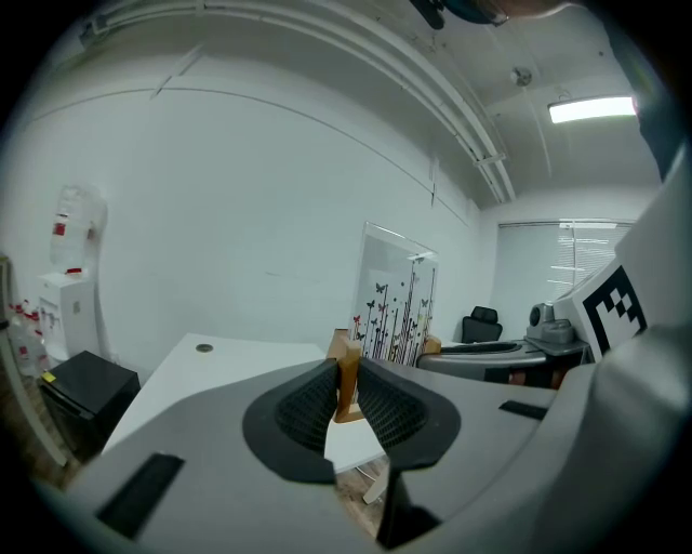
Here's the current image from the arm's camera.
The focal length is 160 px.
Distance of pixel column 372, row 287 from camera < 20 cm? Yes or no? yes
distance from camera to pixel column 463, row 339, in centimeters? Maybe 173.7 cm.
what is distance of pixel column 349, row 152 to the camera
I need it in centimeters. Approximately 100.1 cm.
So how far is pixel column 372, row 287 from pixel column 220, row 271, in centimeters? Somewhere around 91.4 cm.
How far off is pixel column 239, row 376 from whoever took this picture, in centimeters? The camera is 42.0 cm from pixel column 239, row 376.
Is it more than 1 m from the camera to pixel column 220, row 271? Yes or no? no
